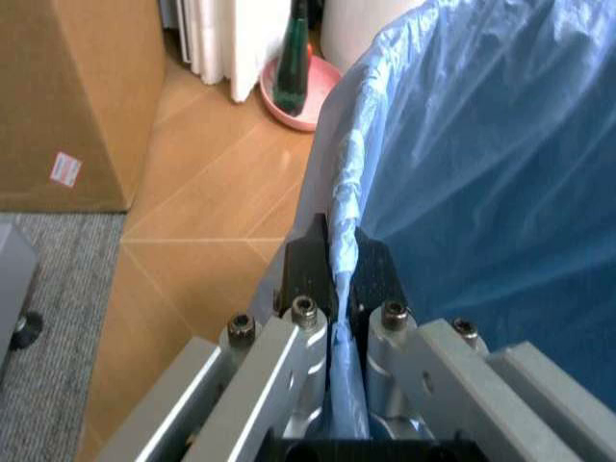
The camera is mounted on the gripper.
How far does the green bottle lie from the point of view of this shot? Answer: 65.2 cm.
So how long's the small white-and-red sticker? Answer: 4.5 cm.
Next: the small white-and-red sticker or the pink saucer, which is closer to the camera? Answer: The small white-and-red sticker.
